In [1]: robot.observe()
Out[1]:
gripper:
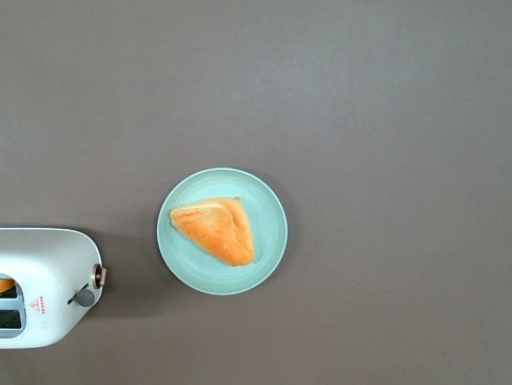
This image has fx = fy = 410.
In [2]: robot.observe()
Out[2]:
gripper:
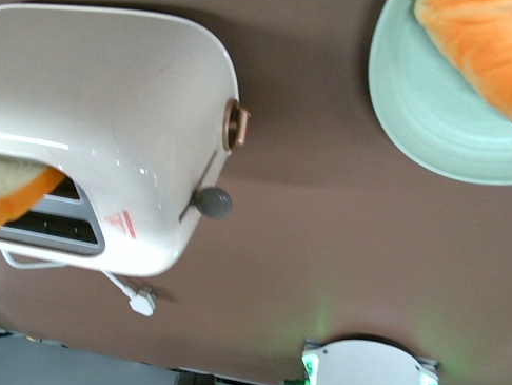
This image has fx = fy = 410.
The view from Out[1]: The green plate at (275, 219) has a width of 201 millimetres.
